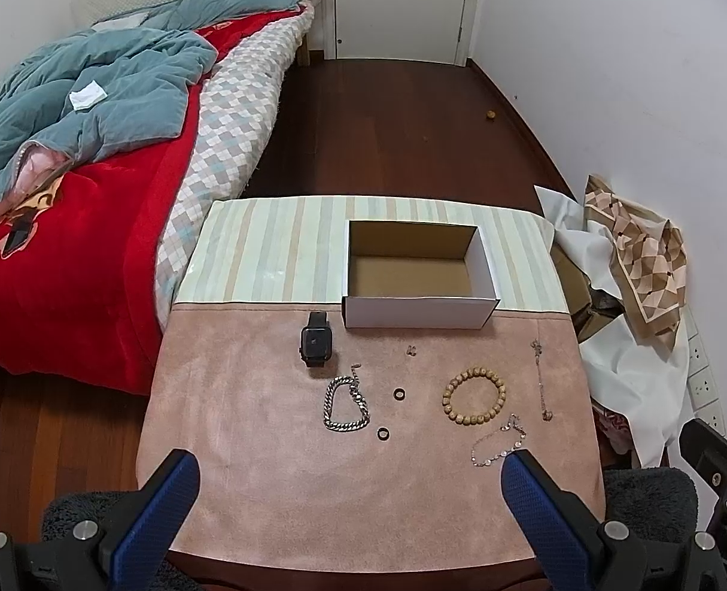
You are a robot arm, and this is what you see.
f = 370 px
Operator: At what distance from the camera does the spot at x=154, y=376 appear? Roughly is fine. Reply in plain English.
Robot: I'd estimate 41 cm.
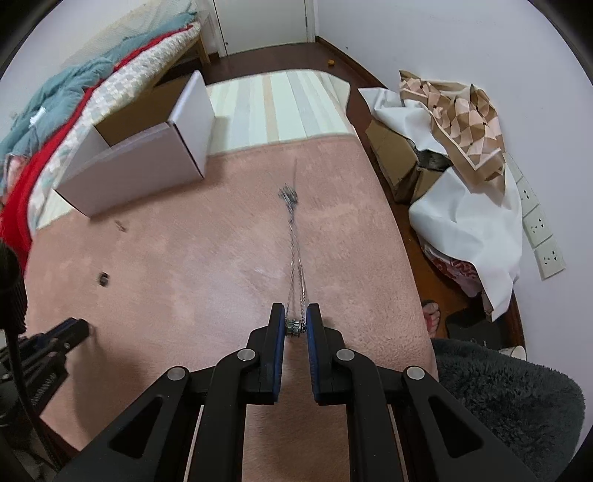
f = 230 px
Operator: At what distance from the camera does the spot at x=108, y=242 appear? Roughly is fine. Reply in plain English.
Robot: I'd estimate 18 cm.
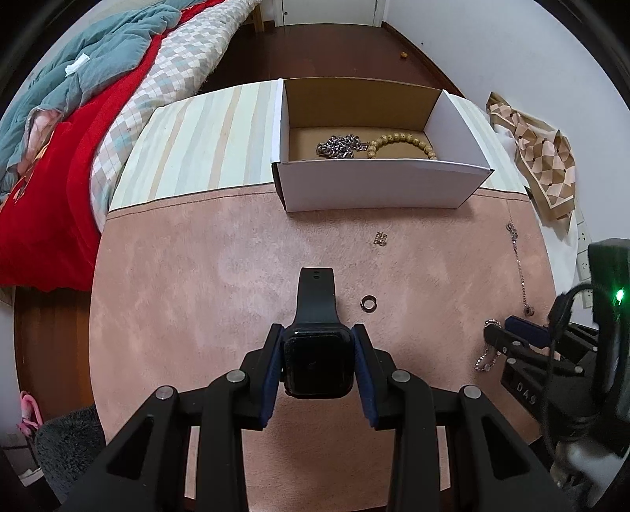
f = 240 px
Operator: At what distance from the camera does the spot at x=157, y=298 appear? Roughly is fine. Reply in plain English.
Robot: I'd estimate 19 cm.
